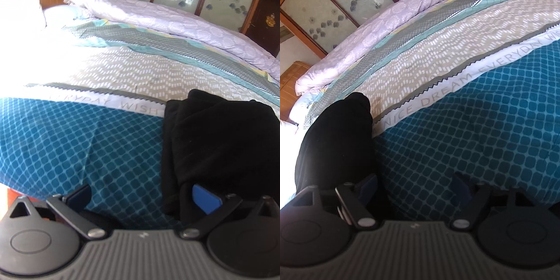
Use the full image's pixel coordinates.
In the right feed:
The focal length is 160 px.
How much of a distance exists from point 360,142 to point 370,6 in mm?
2237

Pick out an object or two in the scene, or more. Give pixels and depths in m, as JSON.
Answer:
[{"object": "pants", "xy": [337, 140], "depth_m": 0.187}]

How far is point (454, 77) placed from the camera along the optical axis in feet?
0.819

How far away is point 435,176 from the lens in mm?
169

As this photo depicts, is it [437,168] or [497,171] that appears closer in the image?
[497,171]

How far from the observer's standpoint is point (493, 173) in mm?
135

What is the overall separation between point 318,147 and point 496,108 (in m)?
0.224

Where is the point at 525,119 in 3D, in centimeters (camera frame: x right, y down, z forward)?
(11.2, -2.1, 14.5)

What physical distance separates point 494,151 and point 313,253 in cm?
15.9

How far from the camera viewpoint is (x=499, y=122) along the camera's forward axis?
162 millimetres

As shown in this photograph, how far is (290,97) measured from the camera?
1.171m

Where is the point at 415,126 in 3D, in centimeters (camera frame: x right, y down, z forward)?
(-0.6, -2.0, 23.5)

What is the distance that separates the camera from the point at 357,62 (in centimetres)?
91.0

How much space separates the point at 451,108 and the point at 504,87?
8.0 centimetres

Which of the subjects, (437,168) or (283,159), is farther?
(283,159)

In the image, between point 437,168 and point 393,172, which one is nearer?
point 437,168

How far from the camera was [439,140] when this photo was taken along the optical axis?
0.645 ft

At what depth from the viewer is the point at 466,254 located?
0.133 ft
